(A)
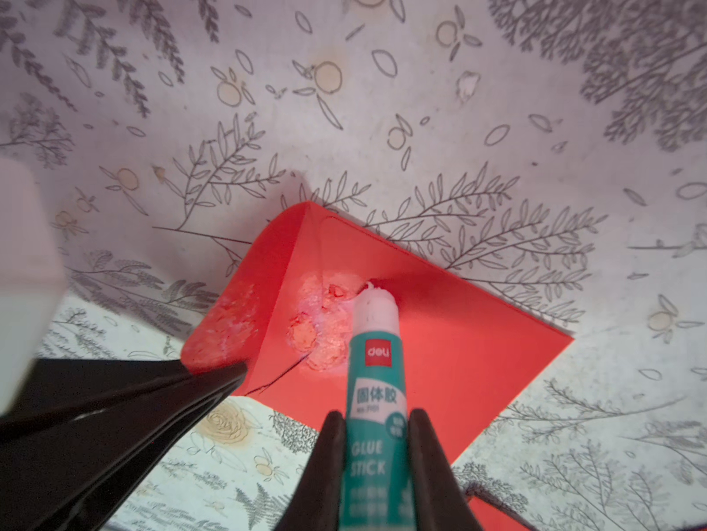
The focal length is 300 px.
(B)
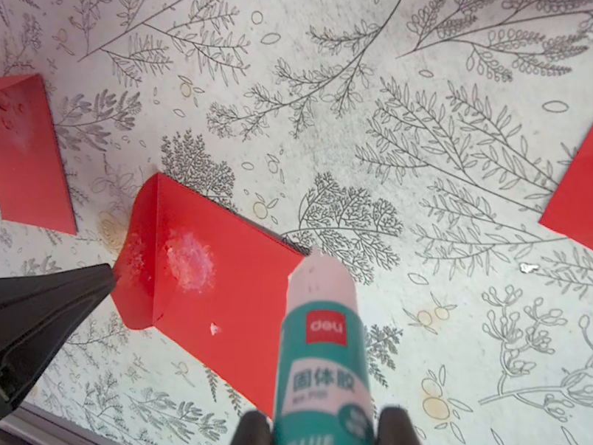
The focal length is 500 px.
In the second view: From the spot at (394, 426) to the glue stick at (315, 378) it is 1.6 cm.
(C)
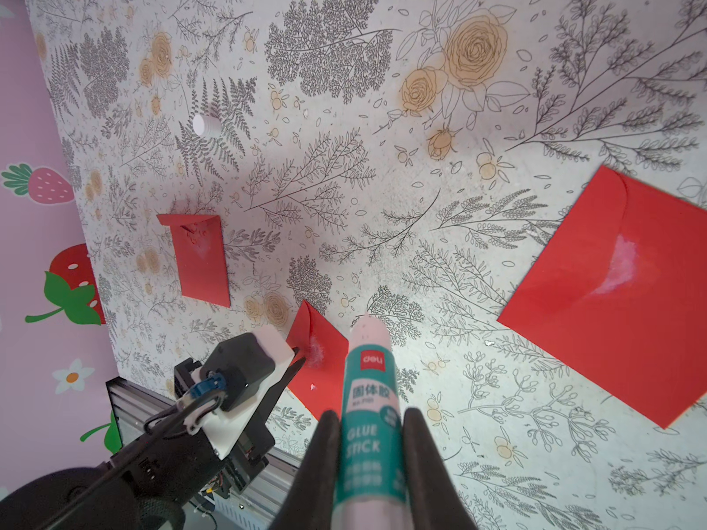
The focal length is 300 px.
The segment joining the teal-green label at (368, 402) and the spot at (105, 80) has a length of 59.3 cm.
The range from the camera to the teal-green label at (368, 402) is 8.6 cm.
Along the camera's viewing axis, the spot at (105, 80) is 45.0 cm out.
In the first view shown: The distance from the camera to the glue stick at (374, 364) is 9.2 cm.
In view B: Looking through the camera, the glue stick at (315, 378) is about 9.3 cm away.
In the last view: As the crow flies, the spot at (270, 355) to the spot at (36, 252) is 68.0 cm.
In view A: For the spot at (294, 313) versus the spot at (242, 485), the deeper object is the spot at (242, 485).
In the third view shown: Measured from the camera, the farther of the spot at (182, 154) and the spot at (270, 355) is the spot at (182, 154).
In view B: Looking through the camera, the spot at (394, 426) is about 9.0 cm away.
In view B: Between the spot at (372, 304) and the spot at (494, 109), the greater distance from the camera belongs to the spot at (372, 304).
